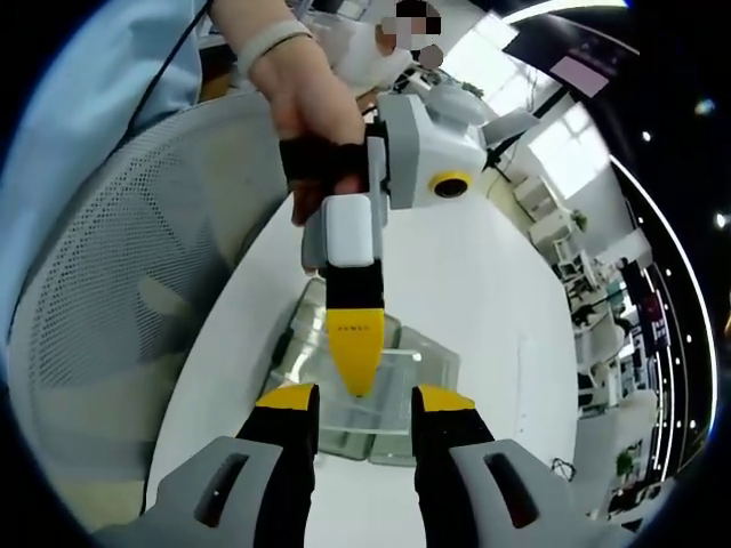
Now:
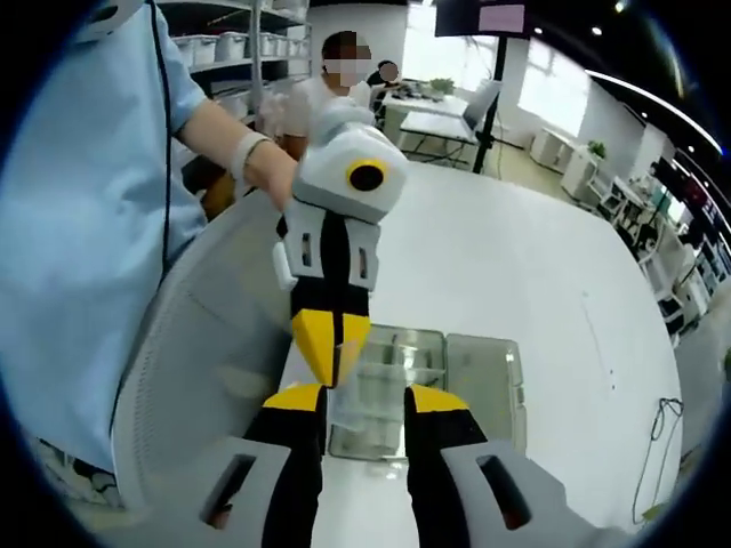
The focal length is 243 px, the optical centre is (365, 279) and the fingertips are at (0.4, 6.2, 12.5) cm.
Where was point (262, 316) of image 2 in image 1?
[206, 234]
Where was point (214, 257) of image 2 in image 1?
[186, 144]
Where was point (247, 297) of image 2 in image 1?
[201, 206]
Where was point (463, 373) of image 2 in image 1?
[407, 371]
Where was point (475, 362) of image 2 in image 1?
[421, 363]
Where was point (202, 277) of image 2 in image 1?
[164, 163]
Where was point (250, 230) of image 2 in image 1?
[236, 132]
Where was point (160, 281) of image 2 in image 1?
[113, 150]
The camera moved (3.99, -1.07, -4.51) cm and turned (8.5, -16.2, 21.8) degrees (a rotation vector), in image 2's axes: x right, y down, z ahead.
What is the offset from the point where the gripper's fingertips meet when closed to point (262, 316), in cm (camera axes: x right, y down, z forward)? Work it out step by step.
In image 1: (206, 234)
Lens distortion: too large to triangulate
Depth: about 32.0 cm
Right of the camera: about -14.8 cm
Down from the camera: about 5.3 cm
Offset = (right, down, depth) - fingertips = (-14.8, 5.3, 32.0) - (0.4, 6.2, 12.5) = (-15.2, -0.9, 19.5) cm
Between the fingers? no
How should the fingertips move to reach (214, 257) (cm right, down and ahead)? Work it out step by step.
In image 1: (186, 144)
Lens distortion: too large to triangulate
Depth: about 25.3 cm
Right of the camera: about -18.5 cm
Down from the camera: about -2.7 cm
Offset = (right, down, depth) - fingertips = (-18.5, -2.7, 25.3) - (0.4, 6.2, 12.5) = (-18.9, -8.9, 12.8) cm
Between the fingers? no
